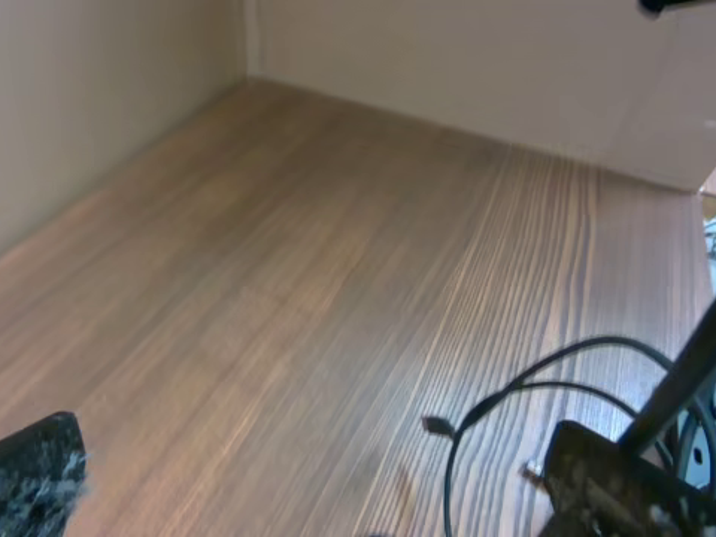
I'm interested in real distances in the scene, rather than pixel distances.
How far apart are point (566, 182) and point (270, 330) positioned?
51.4cm

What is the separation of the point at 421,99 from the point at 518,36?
178mm

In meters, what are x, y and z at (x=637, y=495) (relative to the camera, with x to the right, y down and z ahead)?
(0.040, 0.033, 0.073)

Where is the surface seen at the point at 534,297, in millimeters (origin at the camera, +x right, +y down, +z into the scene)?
(205, 34, 582)

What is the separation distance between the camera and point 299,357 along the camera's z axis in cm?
49.3

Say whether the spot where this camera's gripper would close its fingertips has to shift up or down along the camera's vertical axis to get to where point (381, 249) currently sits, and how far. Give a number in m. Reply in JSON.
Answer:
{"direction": "up", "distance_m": 0.058}

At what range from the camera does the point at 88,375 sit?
454 mm

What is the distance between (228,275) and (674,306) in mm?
526

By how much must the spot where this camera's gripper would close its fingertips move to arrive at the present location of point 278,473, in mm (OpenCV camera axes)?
(-61, 142, 314)

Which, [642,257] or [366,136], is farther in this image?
[366,136]

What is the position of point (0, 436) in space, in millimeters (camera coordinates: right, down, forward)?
(-319, 150, 404)

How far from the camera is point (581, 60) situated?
71.3 centimetres

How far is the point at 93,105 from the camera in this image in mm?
620

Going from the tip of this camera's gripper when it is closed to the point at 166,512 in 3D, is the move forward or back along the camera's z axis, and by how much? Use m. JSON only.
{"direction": "forward", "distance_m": 0.282}

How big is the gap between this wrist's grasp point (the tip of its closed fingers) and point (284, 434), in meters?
0.364

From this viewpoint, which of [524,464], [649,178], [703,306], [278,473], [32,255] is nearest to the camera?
[278,473]

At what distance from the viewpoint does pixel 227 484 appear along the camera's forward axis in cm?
39.8

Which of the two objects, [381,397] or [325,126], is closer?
[381,397]

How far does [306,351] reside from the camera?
1.635 feet

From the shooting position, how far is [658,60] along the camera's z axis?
67.9 centimetres

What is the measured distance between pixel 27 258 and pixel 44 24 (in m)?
0.272

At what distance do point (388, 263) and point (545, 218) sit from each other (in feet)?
0.810

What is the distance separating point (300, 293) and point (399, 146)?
0.354 m

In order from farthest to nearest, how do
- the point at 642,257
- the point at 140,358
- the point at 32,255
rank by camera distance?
1. the point at 642,257
2. the point at 32,255
3. the point at 140,358

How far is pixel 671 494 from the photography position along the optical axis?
0.225 ft

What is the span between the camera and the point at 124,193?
65.2 centimetres
